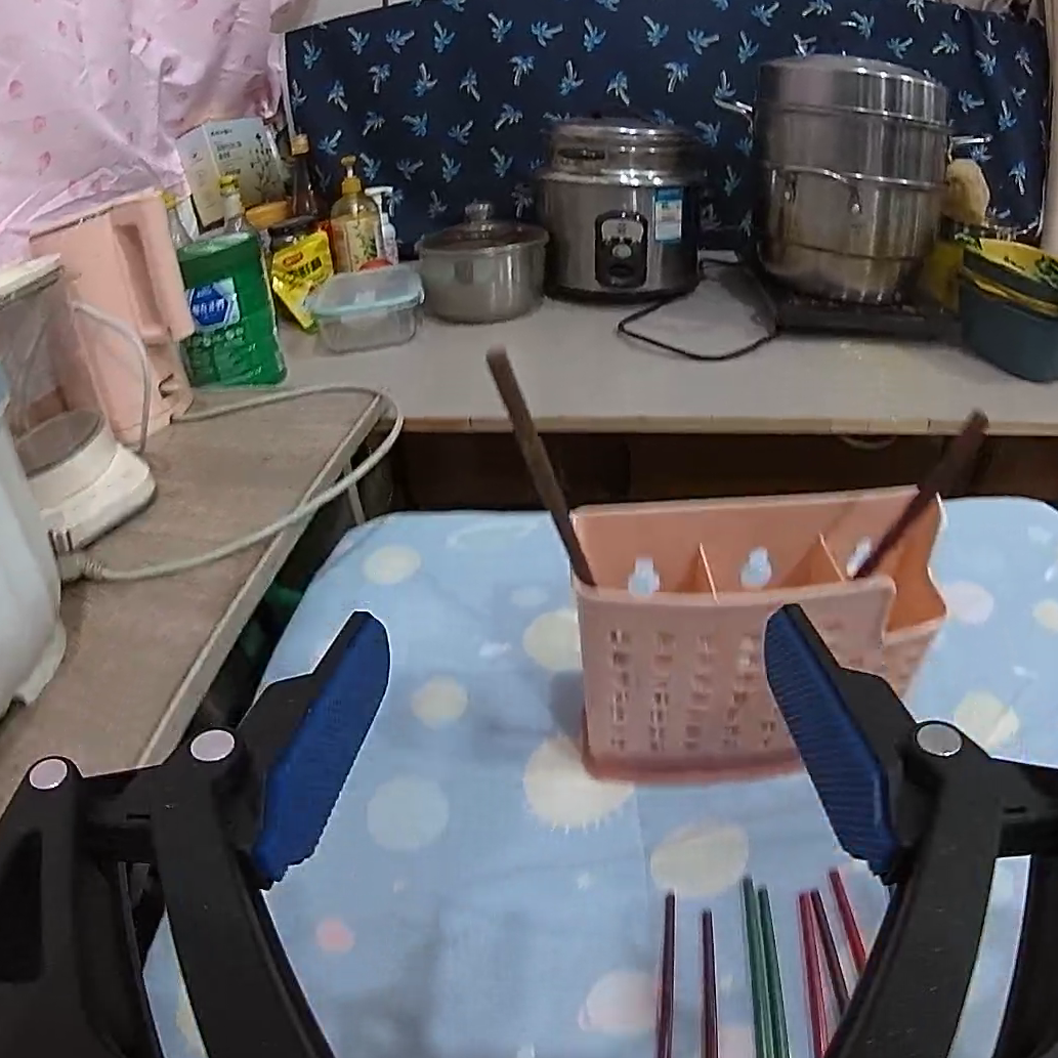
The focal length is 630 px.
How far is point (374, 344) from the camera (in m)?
0.78
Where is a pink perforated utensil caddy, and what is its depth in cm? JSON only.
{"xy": [674, 683], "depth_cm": 27.2}
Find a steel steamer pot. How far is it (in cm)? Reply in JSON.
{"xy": [853, 181], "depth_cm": 66.9}
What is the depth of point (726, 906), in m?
0.24
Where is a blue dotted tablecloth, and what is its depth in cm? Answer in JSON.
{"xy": [469, 888], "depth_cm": 25.8}
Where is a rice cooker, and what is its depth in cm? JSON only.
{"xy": [623, 212], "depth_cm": 81.2}
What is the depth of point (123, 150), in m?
0.61
